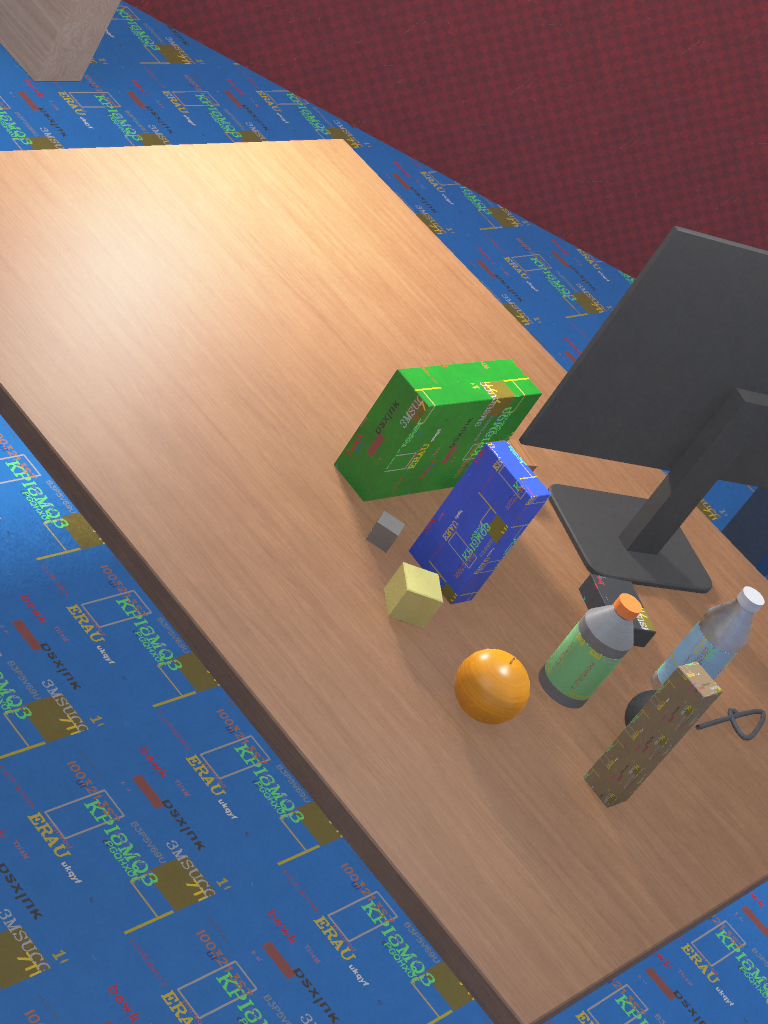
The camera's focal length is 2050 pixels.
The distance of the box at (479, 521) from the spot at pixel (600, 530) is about 0.36 m.
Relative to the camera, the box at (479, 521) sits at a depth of 2.37 m.
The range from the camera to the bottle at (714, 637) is 2.43 m.
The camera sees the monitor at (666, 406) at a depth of 2.54 m.
